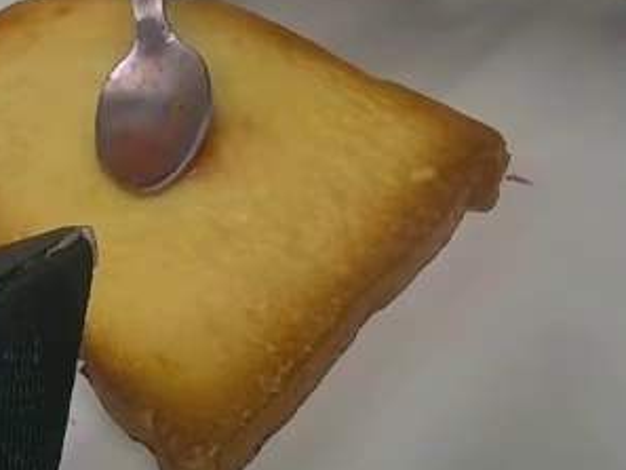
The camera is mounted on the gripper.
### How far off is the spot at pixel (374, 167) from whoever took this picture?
7.5 in

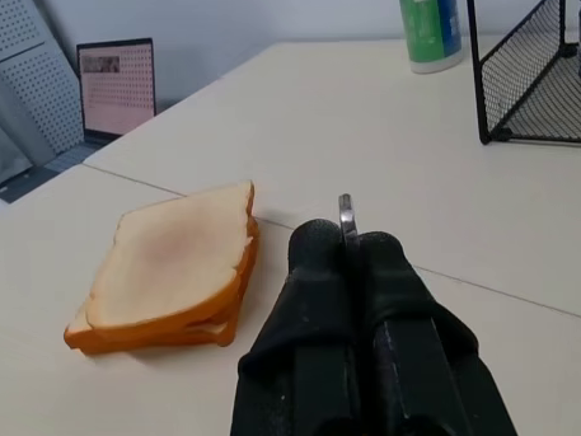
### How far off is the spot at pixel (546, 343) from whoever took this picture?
9.2 in

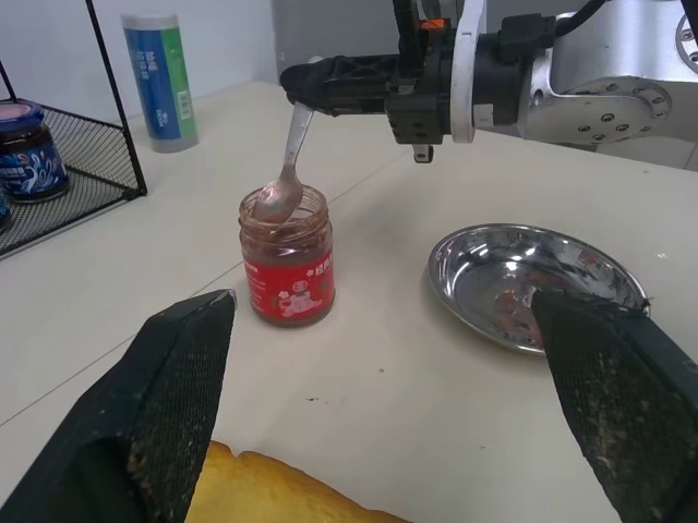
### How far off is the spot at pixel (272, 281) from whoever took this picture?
10.0 in

